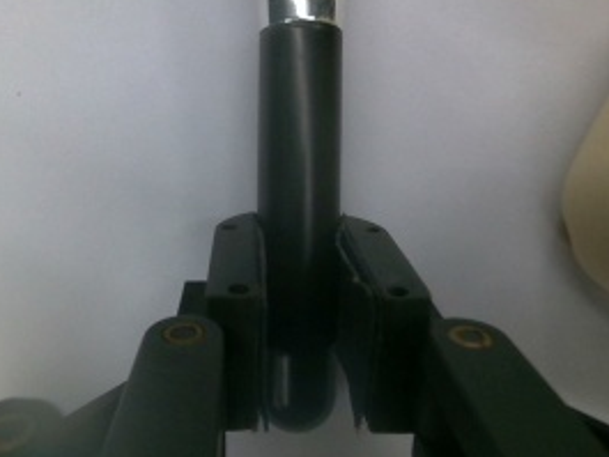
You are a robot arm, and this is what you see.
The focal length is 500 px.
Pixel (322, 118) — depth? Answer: About 80 mm.
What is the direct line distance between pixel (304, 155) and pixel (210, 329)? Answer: Roughly 32 mm.
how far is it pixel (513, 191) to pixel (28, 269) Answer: They're about 111 mm apart.
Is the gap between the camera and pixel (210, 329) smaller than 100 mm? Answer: yes
